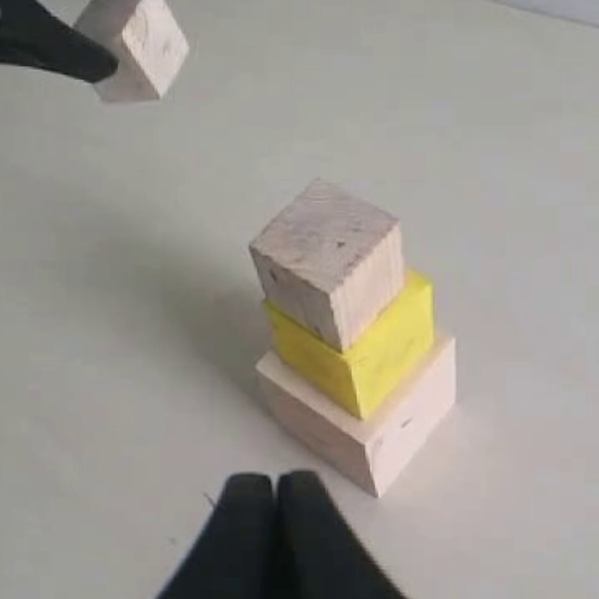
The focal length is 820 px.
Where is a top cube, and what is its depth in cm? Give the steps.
Location: (327, 256)
Edge pixels: (280, 213), (384, 305)
Span in pixels = √((384 - 280)² + (305 - 213)²) = 139 px
Actual span ≈ 6.6 cm
Distance from the camera = focal length · actual span / span in pixels = 820 · 6.6 / 139 = 38.9 cm
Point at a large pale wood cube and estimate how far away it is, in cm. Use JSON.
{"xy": [372, 450], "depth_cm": 43.9}
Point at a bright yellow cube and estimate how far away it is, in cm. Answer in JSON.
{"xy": [360, 375], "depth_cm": 40.0}
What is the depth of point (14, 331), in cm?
62.7
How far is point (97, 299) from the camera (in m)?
0.625
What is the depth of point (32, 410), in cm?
58.3
